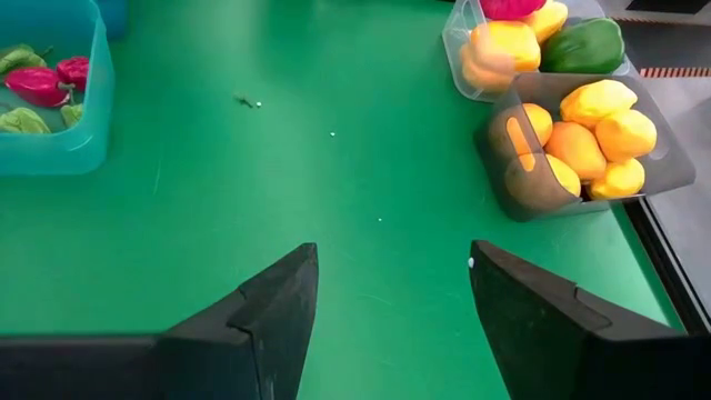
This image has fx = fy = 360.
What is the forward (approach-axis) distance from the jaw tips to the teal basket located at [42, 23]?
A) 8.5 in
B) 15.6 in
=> A)
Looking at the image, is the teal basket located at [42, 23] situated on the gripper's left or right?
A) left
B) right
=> A)
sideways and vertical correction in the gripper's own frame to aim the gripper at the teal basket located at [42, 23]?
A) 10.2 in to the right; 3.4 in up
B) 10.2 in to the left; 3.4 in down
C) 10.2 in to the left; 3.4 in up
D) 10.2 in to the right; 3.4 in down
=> C)
